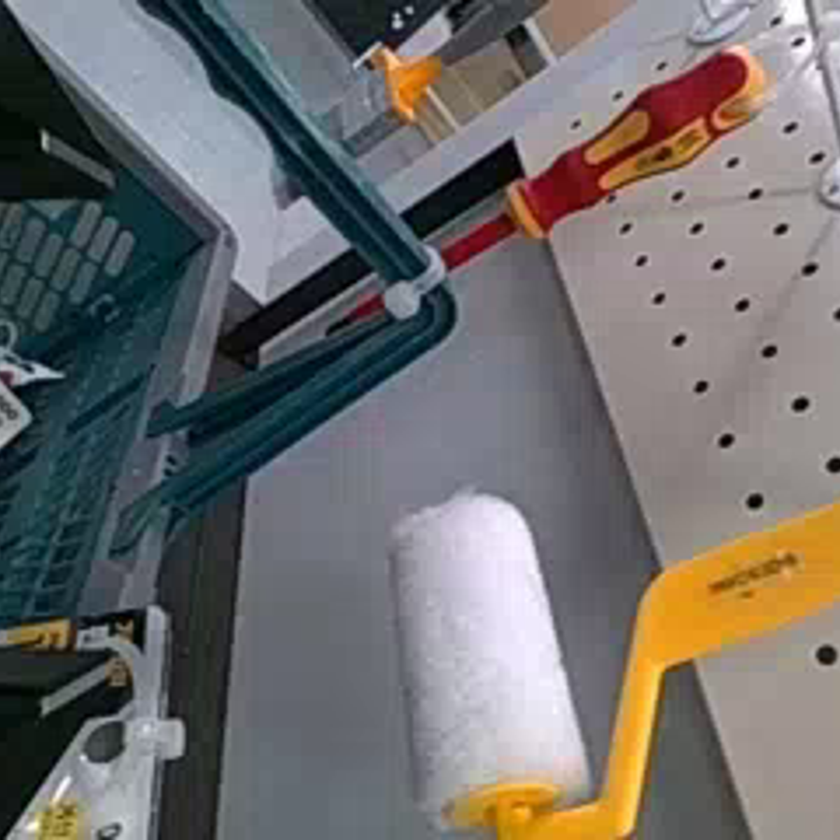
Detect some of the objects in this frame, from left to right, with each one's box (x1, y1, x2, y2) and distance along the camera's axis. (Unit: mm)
1. red yellow screwdriver: [332, 46, 770, 329], 267 mm
2. white pegboard hook: [382, 248, 448, 322], 189 mm

